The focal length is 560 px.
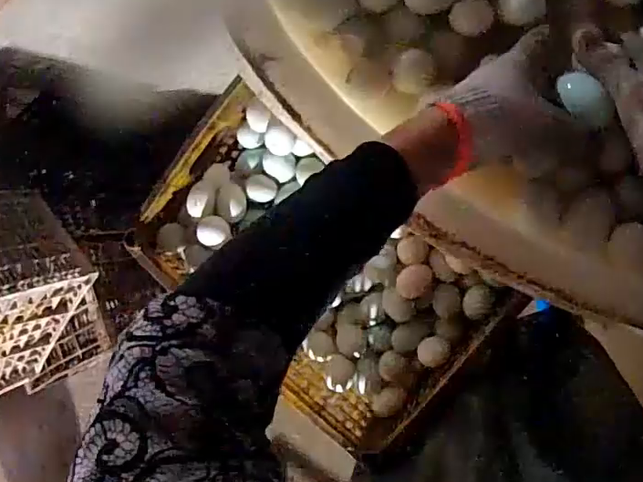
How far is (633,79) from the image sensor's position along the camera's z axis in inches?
13.34

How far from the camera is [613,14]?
1.270 ft

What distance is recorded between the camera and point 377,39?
1.445 feet

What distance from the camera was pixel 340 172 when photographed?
30.2 cm

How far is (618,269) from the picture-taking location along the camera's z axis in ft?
1.196
